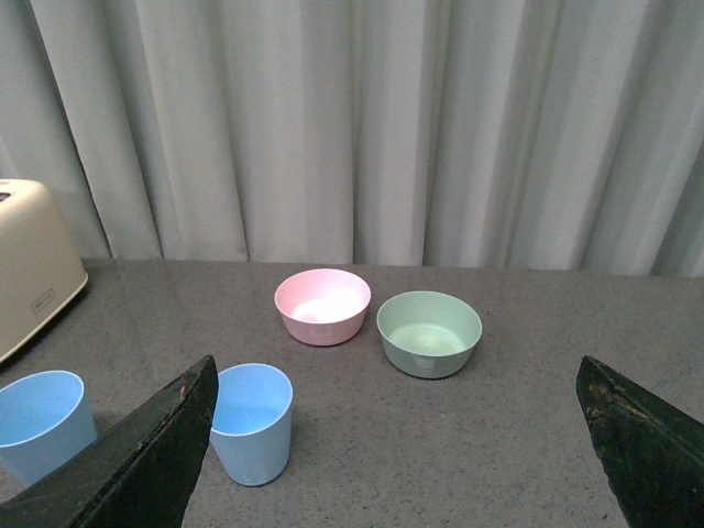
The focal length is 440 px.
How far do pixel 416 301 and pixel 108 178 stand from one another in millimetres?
471

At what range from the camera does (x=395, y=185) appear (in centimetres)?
64.4

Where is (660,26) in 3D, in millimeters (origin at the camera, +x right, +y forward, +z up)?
(392, 554, 309)

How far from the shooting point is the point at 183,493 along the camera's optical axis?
84 millimetres

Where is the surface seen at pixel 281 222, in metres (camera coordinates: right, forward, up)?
(-0.112, 0.685, 0.073)

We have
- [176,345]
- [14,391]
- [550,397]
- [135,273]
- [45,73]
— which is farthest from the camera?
[135,273]

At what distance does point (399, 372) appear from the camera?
492mm

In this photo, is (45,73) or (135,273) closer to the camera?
(45,73)

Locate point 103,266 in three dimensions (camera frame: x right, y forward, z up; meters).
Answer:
(-0.398, 0.696, 0.004)

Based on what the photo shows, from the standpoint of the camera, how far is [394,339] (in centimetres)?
53.1

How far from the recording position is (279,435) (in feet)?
1.149

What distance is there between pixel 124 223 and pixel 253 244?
0.652 feet

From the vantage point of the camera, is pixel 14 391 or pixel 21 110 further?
pixel 21 110

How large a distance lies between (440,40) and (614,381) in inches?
22.60

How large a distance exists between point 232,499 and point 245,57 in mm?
513

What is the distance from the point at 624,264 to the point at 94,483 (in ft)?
2.656

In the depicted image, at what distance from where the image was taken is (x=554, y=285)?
2.144ft

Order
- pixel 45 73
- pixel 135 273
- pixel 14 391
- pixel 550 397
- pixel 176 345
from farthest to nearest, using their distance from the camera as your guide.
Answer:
pixel 135 273 → pixel 45 73 → pixel 176 345 → pixel 550 397 → pixel 14 391

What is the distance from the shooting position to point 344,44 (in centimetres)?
55.4

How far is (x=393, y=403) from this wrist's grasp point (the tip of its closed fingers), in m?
0.374

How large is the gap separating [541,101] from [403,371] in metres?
0.427

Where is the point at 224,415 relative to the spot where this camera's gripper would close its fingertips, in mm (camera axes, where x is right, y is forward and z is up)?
(-122, 289, -108)

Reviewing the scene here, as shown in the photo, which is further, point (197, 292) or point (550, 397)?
point (197, 292)

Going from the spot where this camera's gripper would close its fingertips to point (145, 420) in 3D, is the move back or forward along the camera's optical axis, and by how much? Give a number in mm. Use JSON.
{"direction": "back", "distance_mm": 25}

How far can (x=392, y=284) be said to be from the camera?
65.6 cm

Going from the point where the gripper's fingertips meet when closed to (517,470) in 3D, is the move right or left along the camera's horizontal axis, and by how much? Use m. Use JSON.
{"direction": "right", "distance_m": 0.139}

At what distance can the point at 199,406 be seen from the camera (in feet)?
0.288
